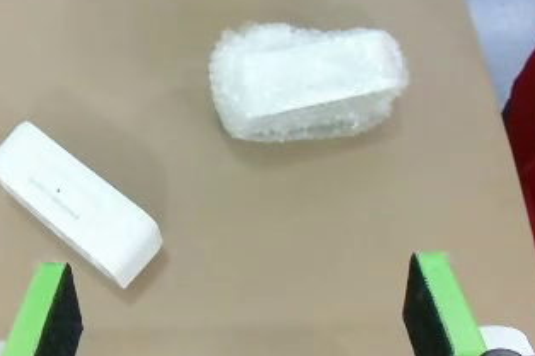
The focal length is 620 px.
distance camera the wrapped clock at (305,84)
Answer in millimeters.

463 mm

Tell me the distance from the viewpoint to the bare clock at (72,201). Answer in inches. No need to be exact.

16 in

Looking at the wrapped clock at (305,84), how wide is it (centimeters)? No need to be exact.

9 cm

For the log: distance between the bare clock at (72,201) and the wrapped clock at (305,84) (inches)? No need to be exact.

8 in

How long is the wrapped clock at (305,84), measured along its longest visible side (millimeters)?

155 mm

